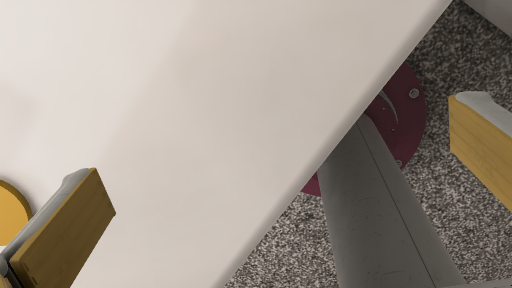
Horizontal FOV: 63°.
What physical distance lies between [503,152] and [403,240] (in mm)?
485

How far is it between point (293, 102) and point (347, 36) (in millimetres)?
50

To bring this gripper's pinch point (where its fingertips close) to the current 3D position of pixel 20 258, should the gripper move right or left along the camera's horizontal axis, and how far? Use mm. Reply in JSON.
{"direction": "left", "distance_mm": 76}

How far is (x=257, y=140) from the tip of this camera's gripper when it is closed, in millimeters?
95

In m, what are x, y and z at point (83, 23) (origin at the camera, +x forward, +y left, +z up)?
(0.239, 0.099, 0.069)

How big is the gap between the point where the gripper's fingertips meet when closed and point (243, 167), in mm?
105

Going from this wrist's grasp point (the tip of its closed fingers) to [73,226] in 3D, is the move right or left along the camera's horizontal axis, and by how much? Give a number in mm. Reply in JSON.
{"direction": "left", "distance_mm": 72}

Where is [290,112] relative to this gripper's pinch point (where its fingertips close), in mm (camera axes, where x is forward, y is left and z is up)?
(86, -16, 25)

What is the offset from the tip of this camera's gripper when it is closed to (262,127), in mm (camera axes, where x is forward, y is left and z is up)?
(91, 1, 16)

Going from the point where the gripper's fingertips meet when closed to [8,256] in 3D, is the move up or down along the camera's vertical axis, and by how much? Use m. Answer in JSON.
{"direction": "down", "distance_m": 0.029}

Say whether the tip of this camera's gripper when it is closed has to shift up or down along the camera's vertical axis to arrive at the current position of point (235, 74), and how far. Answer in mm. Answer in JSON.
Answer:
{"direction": "up", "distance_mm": 48}

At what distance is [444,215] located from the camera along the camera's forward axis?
4.361ft

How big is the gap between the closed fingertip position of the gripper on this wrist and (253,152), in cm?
9.9

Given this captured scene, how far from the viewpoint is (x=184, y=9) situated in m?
0.234

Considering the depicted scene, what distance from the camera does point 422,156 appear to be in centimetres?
124.2

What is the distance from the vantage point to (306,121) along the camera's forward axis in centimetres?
26.0

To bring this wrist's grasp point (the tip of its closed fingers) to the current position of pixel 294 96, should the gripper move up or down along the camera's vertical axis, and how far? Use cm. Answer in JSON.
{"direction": "up", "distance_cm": 3.5}

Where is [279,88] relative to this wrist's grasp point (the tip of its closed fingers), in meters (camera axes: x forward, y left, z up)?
(0.079, -0.009, 0.040)

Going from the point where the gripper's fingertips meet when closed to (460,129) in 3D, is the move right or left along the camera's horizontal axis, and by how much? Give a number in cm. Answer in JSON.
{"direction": "right", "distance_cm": 6.9}

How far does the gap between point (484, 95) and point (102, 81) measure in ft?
0.676
